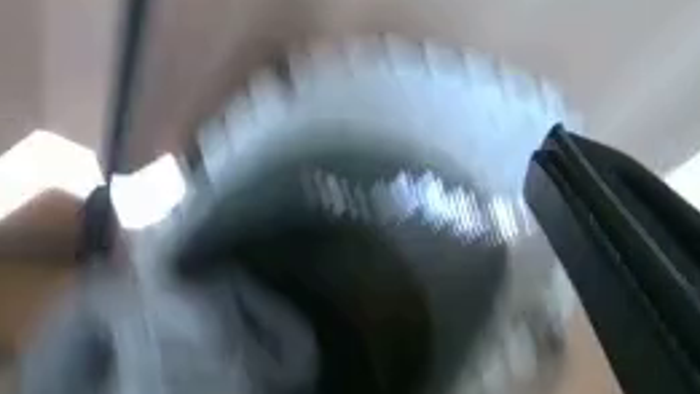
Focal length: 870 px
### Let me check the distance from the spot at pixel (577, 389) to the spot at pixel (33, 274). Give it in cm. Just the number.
75.9

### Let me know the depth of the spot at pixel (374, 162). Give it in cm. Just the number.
106.6

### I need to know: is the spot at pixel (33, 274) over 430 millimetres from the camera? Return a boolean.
True

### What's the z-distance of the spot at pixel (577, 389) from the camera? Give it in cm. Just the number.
129.5

